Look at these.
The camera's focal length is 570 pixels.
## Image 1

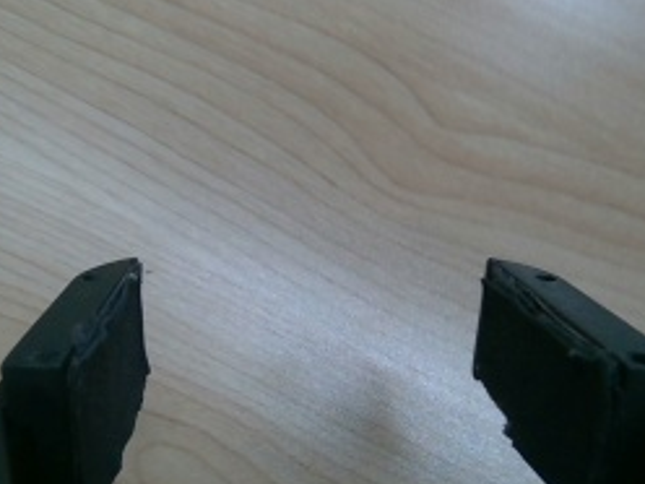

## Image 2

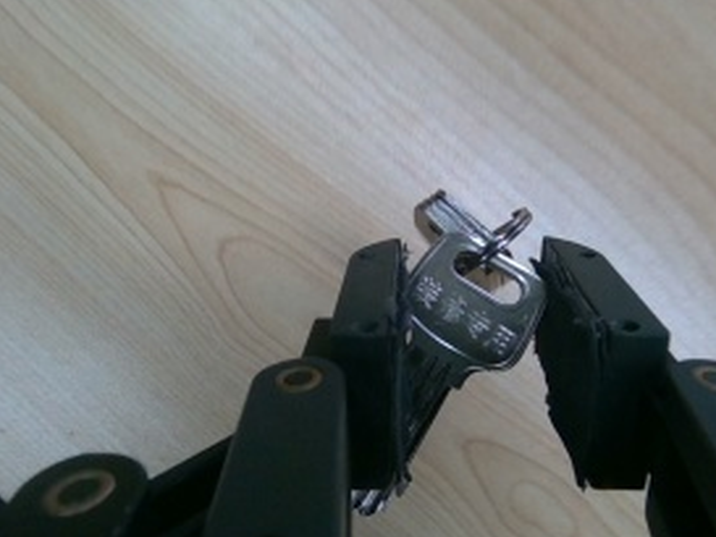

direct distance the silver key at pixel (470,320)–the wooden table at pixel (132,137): 15 cm
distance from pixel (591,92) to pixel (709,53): 5 cm
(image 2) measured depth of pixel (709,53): 18 cm
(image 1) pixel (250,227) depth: 15 cm
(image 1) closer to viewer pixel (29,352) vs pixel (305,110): pixel (29,352)
